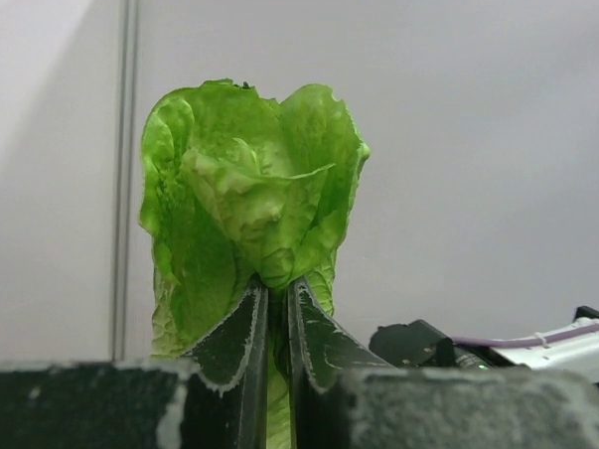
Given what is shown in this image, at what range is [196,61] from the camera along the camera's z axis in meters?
0.828

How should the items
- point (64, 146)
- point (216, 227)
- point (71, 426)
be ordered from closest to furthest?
point (71, 426) < point (216, 227) < point (64, 146)

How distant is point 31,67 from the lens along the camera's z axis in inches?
25.93

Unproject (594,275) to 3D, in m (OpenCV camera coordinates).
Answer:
(0.496, 0.086, 0.733)

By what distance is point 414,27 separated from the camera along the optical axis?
2.371 feet

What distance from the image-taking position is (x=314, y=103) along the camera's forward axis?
0.134 m

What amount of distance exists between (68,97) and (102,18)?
175mm

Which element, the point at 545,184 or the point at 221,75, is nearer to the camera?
the point at 545,184

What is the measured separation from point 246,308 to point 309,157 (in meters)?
0.053

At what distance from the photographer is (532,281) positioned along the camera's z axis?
2.490 feet

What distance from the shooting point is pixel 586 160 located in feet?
2.297

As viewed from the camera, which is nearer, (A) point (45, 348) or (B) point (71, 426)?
(B) point (71, 426)

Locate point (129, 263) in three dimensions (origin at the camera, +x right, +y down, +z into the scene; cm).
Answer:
(-38.6, 8.9, 95.9)

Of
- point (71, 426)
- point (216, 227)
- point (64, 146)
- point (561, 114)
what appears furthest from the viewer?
point (64, 146)

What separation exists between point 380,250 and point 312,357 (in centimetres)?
75.2

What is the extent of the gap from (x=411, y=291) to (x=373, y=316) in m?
0.091

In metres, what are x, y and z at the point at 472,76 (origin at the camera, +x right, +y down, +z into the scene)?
(0.284, -0.243, 0.716)

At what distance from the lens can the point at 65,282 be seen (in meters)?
0.814

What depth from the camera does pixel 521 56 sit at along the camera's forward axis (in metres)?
0.692

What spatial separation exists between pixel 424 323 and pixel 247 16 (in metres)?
0.653

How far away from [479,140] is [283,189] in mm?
701

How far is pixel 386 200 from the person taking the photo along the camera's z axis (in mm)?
793
